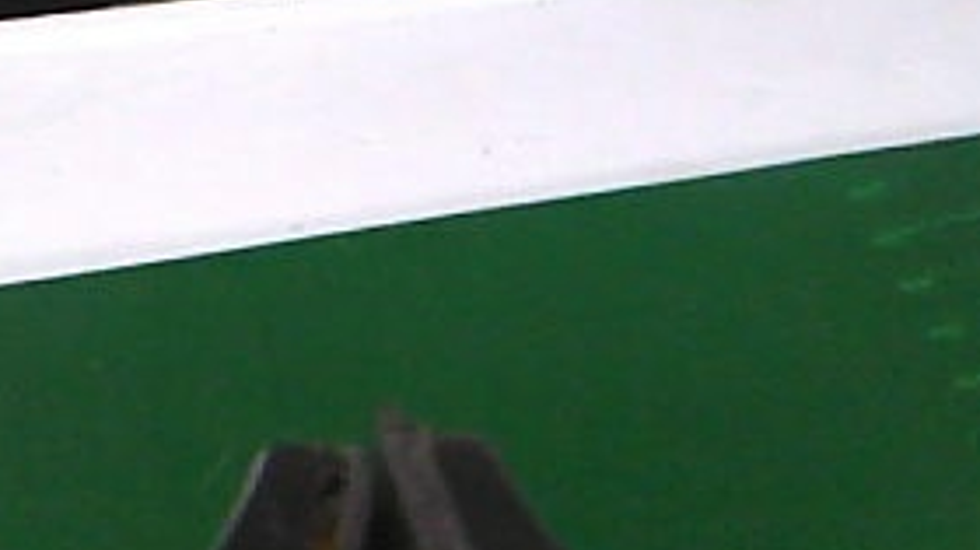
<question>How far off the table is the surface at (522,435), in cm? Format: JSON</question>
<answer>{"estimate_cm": 6.7}</answer>
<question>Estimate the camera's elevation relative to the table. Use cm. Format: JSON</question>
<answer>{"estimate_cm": 37.8}</answer>
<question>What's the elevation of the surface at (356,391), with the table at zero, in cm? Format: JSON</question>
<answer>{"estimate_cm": 6.7}</answer>
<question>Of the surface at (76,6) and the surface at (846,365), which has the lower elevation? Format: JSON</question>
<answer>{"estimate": "surface at (76,6)"}</answer>
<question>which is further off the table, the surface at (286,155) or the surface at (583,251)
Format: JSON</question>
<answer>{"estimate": "surface at (583,251)"}</answer>
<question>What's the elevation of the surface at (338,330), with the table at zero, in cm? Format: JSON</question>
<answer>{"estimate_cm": 6.7}</answer>
